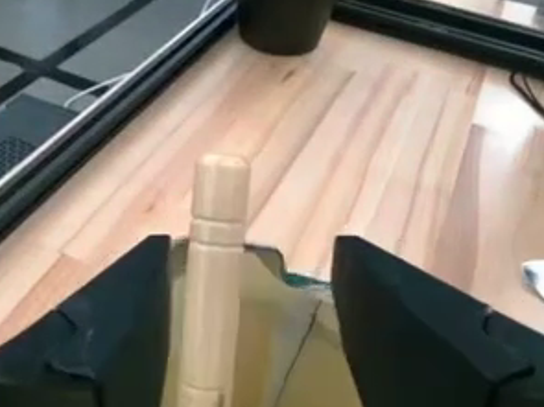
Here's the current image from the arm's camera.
The distance of the surface at (100, 231) from the surface at (397, 299) is about 13.0 inches.
Relative to the surface at (397, 299), the surface at (100, 231) is further back by 12.0 inches.
The actual distance between the surface at (380, 46) and the surface at (323, 32) is close to 2.7 inches.
From the lens, the surface at (445, 43) is about 24.9 inches away.
